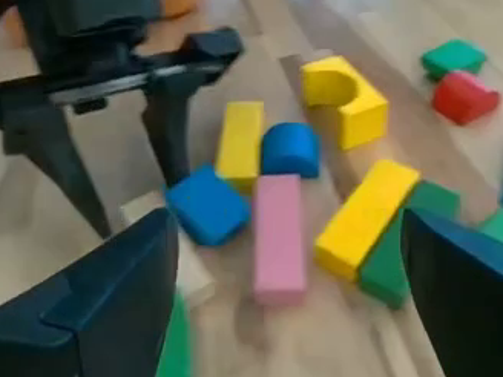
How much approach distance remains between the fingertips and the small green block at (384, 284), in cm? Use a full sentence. The gripper's remaining advance to be level with the small green block at (384, 284) is 10.0 cm.
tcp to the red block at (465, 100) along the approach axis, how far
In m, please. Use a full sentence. Projected onto the approach axis, the distance from the fingertips to the red block at (465, 100) comes to 0.218 m.
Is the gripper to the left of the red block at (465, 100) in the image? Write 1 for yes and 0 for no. 1
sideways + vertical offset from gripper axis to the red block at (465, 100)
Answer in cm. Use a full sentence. In the end effector's frame, pointing the fingers straight at the red block at (465, 100) calls for a shift of 13.1 cm right and 3.3 cm down.
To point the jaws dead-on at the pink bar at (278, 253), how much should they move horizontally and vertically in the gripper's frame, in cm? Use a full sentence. Aligning the claw with the pink bar at (278, 253) in the gripper frame takes 0.4 cm right and 8.5 cm down.
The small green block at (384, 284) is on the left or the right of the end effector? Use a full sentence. From the hand's current position, the small green block at (384, 284) is to the right.
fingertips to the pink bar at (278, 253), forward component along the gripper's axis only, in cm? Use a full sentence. The fingertips would draw level with the pink bar at (278, 253) after a forward move of 11.9 cm.
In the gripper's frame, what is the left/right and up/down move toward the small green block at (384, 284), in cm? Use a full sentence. To center the small green block at (384, 284) on the tool axis, the gripper moves 5.3 cm right and 8.9 cm down.
